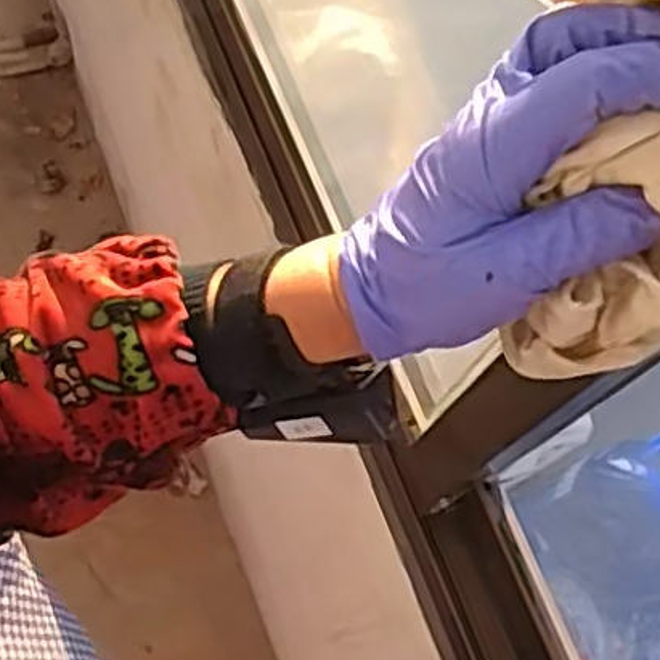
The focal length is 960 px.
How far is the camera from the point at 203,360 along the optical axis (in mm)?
395

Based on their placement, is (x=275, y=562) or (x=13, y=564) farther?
(x=275, y=562)

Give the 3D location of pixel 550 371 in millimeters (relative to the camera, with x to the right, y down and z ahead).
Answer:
(78, 15, 360)

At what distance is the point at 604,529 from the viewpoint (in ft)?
4.960

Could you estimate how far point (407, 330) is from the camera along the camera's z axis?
1.195ft

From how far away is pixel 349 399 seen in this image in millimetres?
418

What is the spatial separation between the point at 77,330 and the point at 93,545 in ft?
3.474

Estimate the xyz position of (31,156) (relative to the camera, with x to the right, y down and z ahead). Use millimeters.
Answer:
(-536, -312, 1678)

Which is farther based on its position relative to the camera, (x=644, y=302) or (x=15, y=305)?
(x=15, y=305)

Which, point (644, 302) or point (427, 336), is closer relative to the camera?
point (644, 302)

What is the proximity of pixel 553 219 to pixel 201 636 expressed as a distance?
1.203 meters

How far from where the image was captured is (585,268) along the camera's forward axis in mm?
334

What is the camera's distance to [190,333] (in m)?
0.396

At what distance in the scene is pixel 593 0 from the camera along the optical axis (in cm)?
32.6

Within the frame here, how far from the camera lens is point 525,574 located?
2.359ft

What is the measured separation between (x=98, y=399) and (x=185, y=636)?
108.5 centimetres

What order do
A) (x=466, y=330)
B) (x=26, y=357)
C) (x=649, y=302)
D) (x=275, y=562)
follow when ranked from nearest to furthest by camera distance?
(x=649, y=302) < (x=466, y=330) < (x=26, y=357) < (x=275, y=562)

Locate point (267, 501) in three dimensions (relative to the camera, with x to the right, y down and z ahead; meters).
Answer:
(-0.095, 0.258, 1.437)

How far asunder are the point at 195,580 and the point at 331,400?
1.077 meters

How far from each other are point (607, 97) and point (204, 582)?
123.0 centimetres

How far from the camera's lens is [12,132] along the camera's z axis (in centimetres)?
168.1

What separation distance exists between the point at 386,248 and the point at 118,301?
0.114 metres

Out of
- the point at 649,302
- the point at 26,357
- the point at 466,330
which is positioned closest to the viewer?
the point at 649,302
